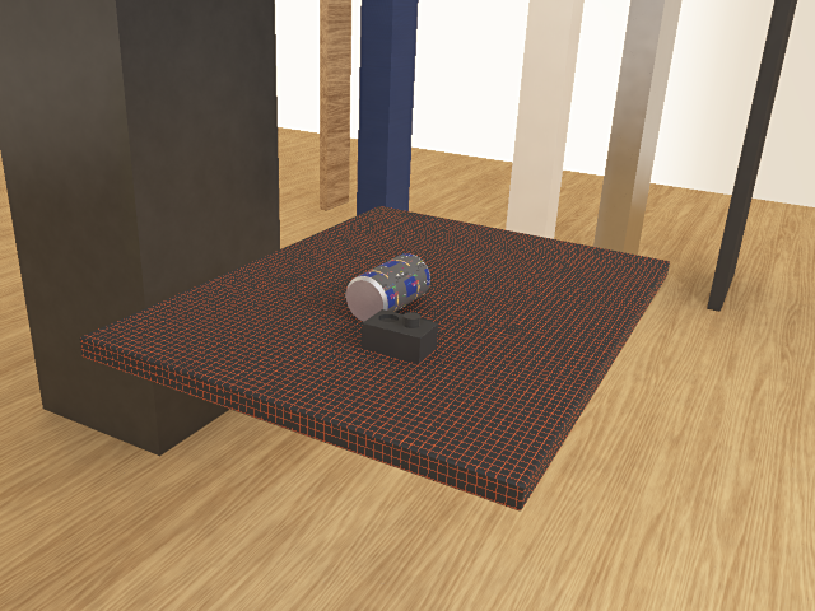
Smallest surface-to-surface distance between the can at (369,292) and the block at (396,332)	13 mm
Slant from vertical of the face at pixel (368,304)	0°
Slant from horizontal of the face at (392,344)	90°
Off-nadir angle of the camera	67°
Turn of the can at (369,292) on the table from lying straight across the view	59°
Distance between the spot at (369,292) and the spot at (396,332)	99 mm
